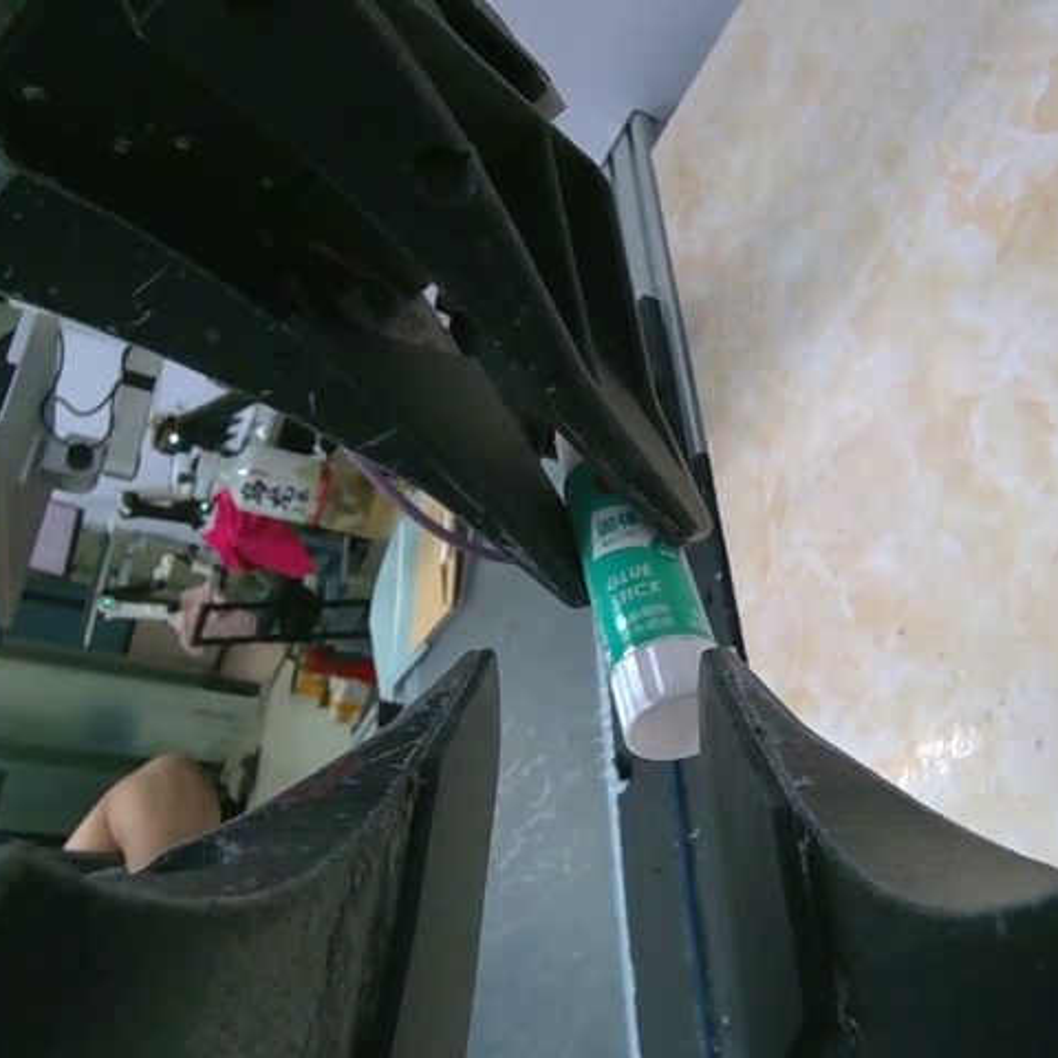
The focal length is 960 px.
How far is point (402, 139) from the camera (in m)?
0.131
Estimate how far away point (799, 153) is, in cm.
51.3
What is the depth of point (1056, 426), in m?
0.321
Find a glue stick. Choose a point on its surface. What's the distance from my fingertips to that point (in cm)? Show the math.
Where the fingertips would meet: at (601, 667), depth ≈ 14.9 cm
Glue stick: at (642, 589), depth ≈ 16.5 cm
Forward = object depth - fingertip depth = 16.5 - 14.9 = 1.6 cm
Right of the fingertips ≈ 0.7 cm
Down from the fingertips ≈ -1.1 cm
Total distance = sqrt(forward^2 + right^2 + down^2) = sqrt(1.6^2 + 0.7^2 + (-1.1)^2) = 2.1 cm
